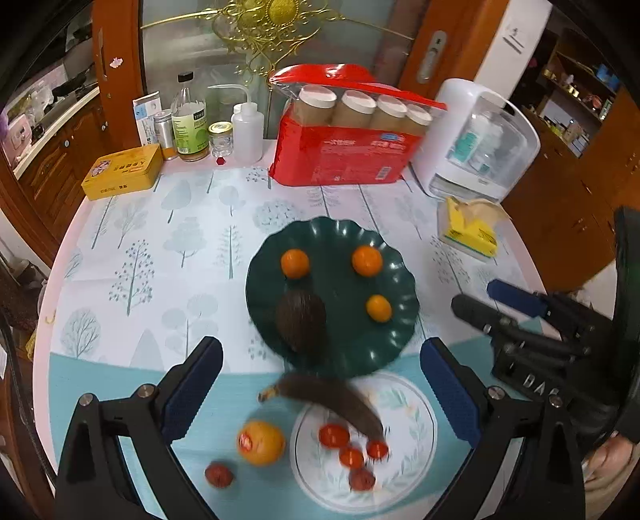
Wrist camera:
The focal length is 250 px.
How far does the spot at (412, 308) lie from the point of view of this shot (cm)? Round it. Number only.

33

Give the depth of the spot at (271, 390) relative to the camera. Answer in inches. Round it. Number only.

10

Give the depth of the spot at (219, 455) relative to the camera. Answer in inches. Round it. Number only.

8

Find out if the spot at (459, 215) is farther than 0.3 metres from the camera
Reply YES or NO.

YES

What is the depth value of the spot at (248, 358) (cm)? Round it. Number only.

28

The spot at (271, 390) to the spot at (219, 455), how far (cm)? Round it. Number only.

11

